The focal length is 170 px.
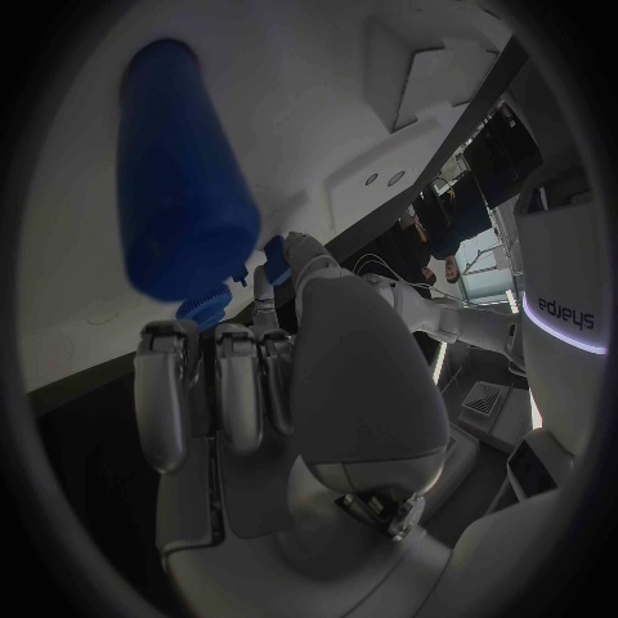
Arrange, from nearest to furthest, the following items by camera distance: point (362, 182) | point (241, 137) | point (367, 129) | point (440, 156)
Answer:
point (241, 137) → point (367, 129) → point (362, 182) → point (440, 156)

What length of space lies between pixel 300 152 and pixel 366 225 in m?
0.304

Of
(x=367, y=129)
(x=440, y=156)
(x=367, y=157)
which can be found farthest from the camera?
(x=440, y=156)

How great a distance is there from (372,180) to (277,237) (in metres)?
0.095

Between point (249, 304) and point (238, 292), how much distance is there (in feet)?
0.355

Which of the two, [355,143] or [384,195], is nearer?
[355,143]

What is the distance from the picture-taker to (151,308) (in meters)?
0.100

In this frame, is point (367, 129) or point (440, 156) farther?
point (440, 156)

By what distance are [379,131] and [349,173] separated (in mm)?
32

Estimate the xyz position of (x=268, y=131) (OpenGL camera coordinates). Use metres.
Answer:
(-0.015, 0.058, -0.055)

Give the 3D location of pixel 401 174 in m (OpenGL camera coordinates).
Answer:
(0.103, 0.116, -0.147)

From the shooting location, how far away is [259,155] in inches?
2.50

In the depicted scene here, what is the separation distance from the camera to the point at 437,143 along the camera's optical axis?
12.1 cm

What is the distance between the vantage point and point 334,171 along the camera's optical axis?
0.349 feet

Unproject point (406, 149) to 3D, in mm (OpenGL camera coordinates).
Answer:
(85, 107, -106)

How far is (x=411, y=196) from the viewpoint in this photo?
12.51 inches

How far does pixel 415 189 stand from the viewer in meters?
0.286

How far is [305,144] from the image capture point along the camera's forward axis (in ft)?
0.237

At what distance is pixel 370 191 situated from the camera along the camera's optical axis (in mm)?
153

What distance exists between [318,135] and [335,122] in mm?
10

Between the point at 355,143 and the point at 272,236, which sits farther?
the point at 272,236

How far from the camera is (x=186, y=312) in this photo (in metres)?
0.132

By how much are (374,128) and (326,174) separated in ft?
0.134
